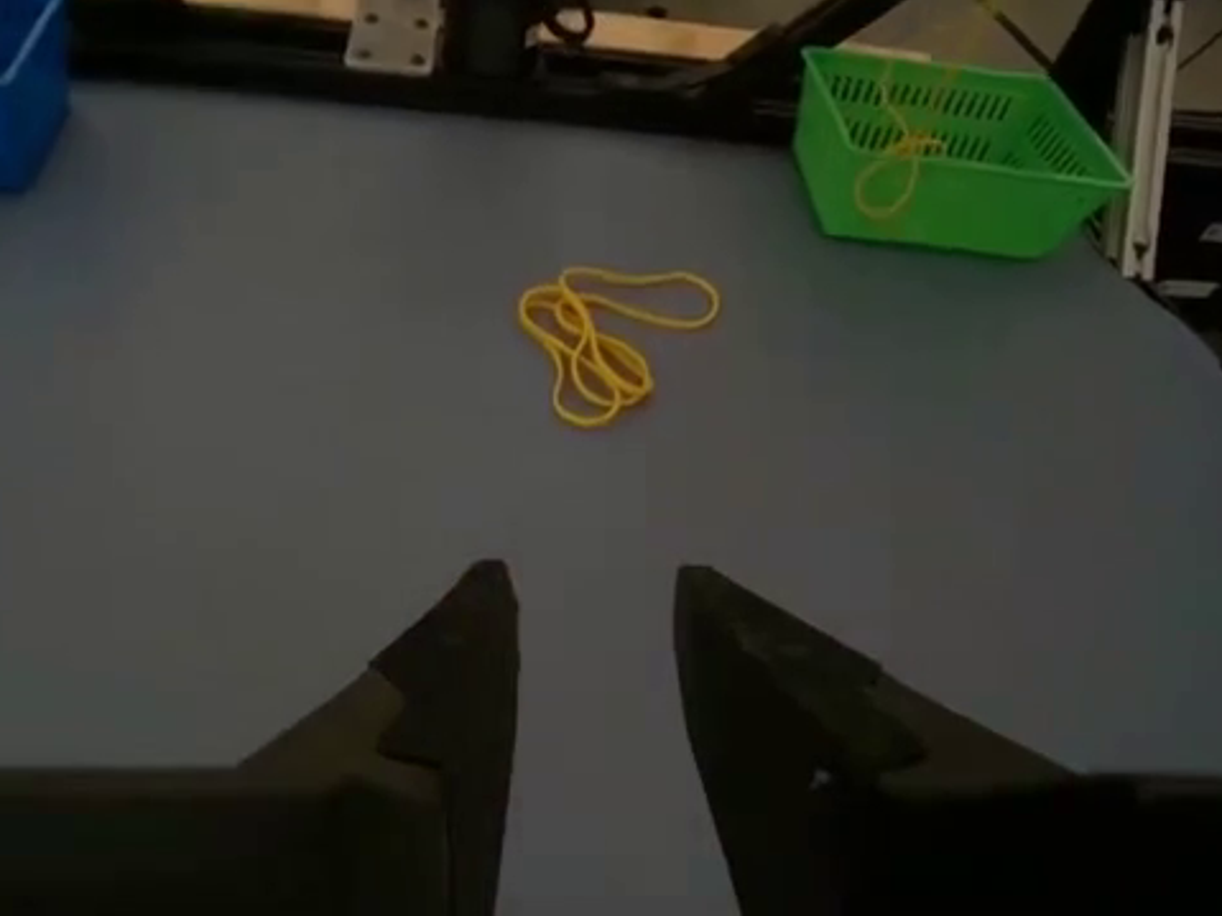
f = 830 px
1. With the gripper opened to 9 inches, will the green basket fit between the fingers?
yes
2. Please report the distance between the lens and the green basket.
19.6 inches
